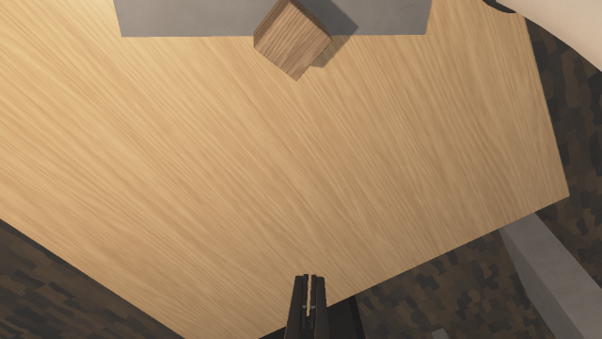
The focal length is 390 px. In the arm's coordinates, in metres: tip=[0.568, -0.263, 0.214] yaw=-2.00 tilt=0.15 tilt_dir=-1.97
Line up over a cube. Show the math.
Cube: at (291, 38)
Spot straight below the gripper: (275, 43)
Offset right in the image ≈ 0.015 m
Offset up in the image ≈ 0.005 m
Image right, in the arm's axes = (cos(yaw), sin(yaw)) = (cos(-2.00), sin(-2.00)) = (-0.416, -0.909)
Image up, in the arm's axes = (-sin(yaw), cos(yaw)) = (0.909, -0.416)
Move = offset right × image right + offset up × image up = 0.015 × (-0.416, -0.909) + 0.005 × (0.909, -0.416) = (-0.002, -0.016) m
Target = tip + move = (0.568, -0.263) + (-0.002, -0.016) = (0.566, -0.279) m
Length of the move = √((-0.002)² + (-0.016)²) = 0.016 m
Lined up already (within 0.02 m)? 0.016 < 0.02, so yes
